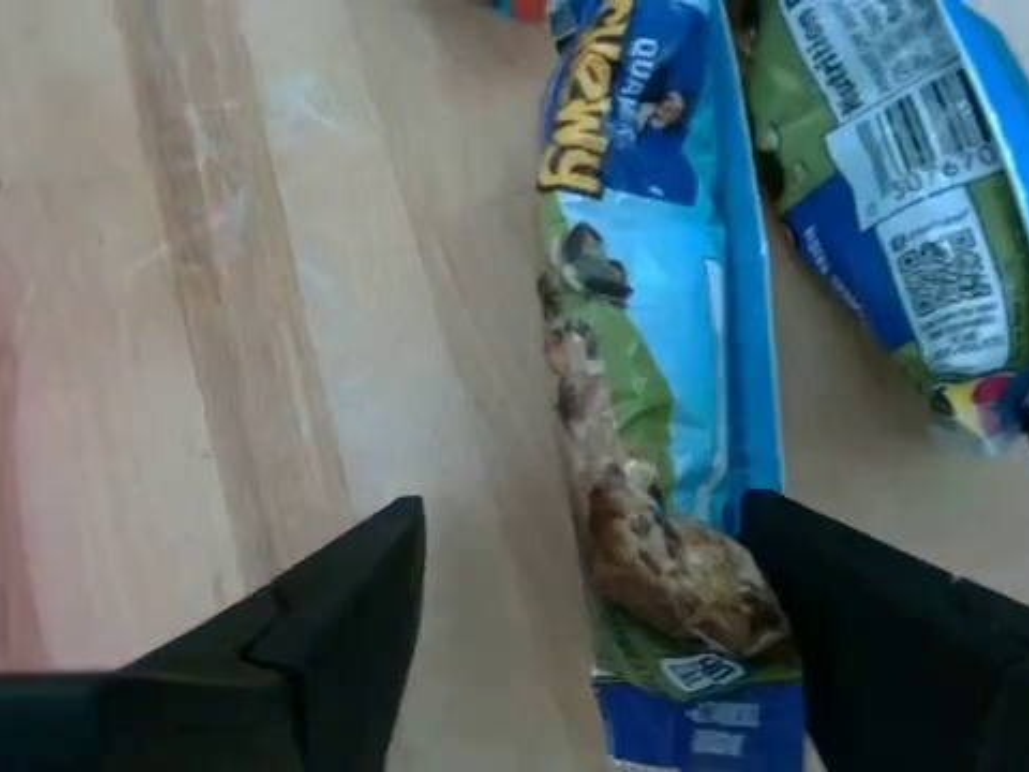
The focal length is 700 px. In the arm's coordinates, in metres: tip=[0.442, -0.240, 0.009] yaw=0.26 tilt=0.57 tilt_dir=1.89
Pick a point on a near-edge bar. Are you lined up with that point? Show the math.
Near-edge bar: at (661, 408)
Where the gripper would land: (579, 515)
Error right in the image ≈ 0.011 m
Error up in the image ≈ 0.013 m
Image right, in the arm's axes = (cos(yaw), sin(yaw)) = (cos(0.26), sin(0.26)) = (0.966, 0.257)
Image up, in the arm's axes = (-sin(yaw), cos(yaw)) = (-0.257, 0.966)
Move = error right × image right + error up × image up = 0.011 × (0.966, 0.257) + 0.013 × (-0.257, 0.966) = (0.007, 0.015) m
New position = tip + move = (0.442, -0.240) + (0.007, 0.015) = (0.449, -0.225) m
Distance to move = √(0.007² + 0.015²) = 0.017 m
Lined up (within 0.02 m)? 0.017 < 0.02, so yes
